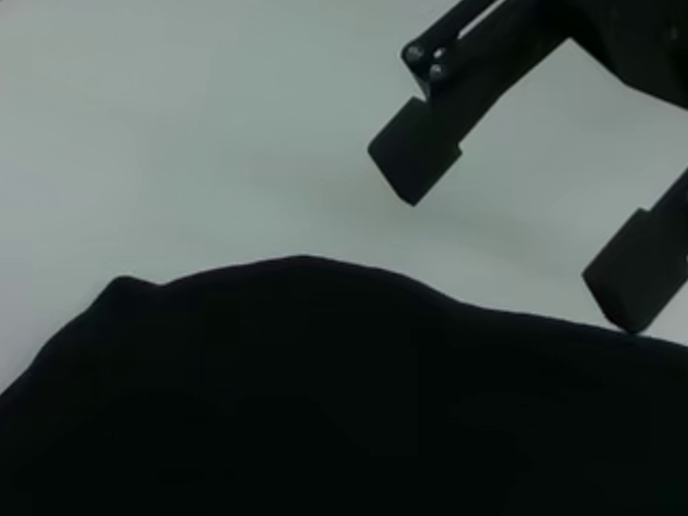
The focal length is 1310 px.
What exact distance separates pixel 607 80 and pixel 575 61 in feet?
0.058

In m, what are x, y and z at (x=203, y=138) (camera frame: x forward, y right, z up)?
(0.486, -0.052, 0.045)

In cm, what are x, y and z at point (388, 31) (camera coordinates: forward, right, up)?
(56.4, 1.9, 9.8)

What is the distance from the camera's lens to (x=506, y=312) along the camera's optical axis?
410 mm

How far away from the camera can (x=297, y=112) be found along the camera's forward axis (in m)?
0.507

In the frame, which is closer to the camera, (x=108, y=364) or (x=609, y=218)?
(x=108, y=364)

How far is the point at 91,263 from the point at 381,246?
99 mm

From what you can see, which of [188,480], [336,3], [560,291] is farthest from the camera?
[336,3]

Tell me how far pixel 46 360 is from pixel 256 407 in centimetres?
6.4

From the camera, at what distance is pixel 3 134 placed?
47.2cm

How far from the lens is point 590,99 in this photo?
0.540m

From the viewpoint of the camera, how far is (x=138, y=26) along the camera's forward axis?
0.542 metres

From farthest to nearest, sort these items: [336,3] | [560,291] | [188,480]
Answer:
[336,3] → [560,291] → [188,480]

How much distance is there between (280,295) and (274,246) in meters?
0.036

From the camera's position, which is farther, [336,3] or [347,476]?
[336,3]

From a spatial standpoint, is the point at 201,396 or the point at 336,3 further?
the point at 336,3

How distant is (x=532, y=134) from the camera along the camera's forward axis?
0.517 meters

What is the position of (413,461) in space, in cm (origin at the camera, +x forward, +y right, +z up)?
(36.4, 1.9, -5.5)

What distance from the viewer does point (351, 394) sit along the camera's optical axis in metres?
0.380

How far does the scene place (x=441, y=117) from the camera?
352 millimetres

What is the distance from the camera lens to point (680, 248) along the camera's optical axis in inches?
11.79
